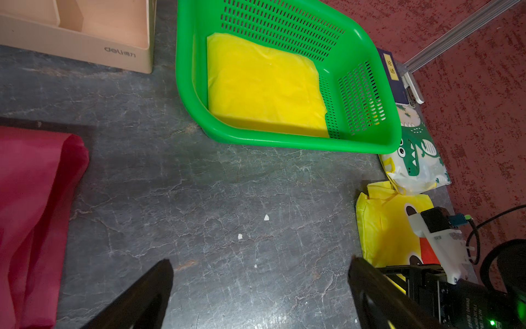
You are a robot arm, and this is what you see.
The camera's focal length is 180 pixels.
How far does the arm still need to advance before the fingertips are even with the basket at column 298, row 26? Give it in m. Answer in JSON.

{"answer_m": 0.347}

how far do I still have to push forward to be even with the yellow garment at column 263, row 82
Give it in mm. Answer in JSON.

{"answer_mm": 279}

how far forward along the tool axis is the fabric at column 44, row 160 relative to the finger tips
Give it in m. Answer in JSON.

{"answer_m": 0.083}

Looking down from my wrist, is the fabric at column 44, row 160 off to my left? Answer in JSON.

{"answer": true}

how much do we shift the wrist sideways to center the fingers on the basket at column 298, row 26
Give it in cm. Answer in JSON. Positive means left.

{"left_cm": -7.0}

